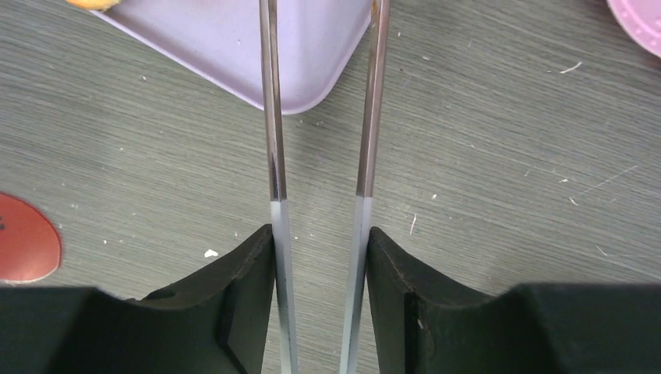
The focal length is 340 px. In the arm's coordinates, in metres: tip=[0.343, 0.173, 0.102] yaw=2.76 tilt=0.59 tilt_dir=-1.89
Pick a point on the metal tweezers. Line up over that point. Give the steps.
Metal tweezers: pixel (283, 241)
Going straight down, the gripper lands at: (327, 181)
Gap right in the picture: about -0.013 m
Gap up in the picture: about 0.002 m
Picture right, in the arm's axes = (cos(yaw), sin(yaw)) = (cos(2.76), sin(2.76)) = (-0.928, 0.372)
Picture up, in the arm's axes = (-sin(yaw), cos(yaw)) = (-0.372, -0.928)
Move = gap right * picture right + gap up * picture up = -0.013 * (-0.928, 0.372) + 0.002 * (-0.372, -0.928) = (0.011, -0.007) m
New position = tip + move = (0.343, 0.173) + (0.011, -0.007) = (0.354, 0.166) m
Length of the move = sqrt(0.011^2 + (-0.007)^2) = 0.013 m
Lined up to begin with (within 0.02 m)? 0.013 < 0.02, so yes
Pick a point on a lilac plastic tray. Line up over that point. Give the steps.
Lilac plastic tray: pixel (203, 31)
Going straight down, the gripper lands at: (327, 181)
Gap right in the picture: about -0.075 m
Gap up in the picture: about 0.095 m
Picture right, in the arm's axes = (cos(yaw), sin(yaw)) = (cos(2.76), sin(2.76)) = (-0.928, 0.372)
Picture up, in the arm's axes = (-sin(yaw), cos(yaw)) = (-0.372, -0.928)
Move = gap right * picture right + gap up * picture up = -0.075 * (-0.928, 0.372) + 0.095 * (-0.372, -0.928) = (0.034, -0.116) m
New position = tip + move = (0.343, 0.173) + (0.034, -0.116) = (0.377, 0.057) m
Length of the move = sqrt(0.034^2 + (-0.116)^2) = 0.121 m
Lined up to begin with (within 0.02 m)? 0.121 >= 0.02, so no
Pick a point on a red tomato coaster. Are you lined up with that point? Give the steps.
Red tomato coaster: pixel (30, 243)
Going straight down, the gripper lands at: (327, 181)
Gap right in the picture: about -0.231 m
Gap up in the picture: about -0.053 m
Picture right, in the arm's axes = (cos(yaw), sin(yaw)) = (cos(2.76), sin(2.76)) = (-0.928, 0.372)
Picture up, in the arm's axes = (-sin(yaw), cos(yaw)) = (-0.372, -0.928)
Move = gap right * picture right + gap up * picture up = -0.231 * (-0.928, 0.372) + (-0.053) * (-0.372, -0.928) = (0.234, -0.037) m
New position = tip + move = (0.343, 0.173) + (0.234, -0.037) = (0.577, 0.136) m
Length of the move = sqrt(0.234^2 + (-0.037)^2) = 0.237 m
Lined up (within 0.02 m)? 0.237 >= 0.02, so no
